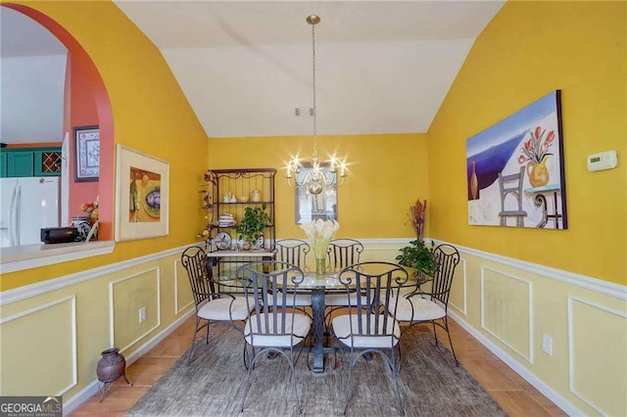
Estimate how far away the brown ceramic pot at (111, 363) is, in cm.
196.8
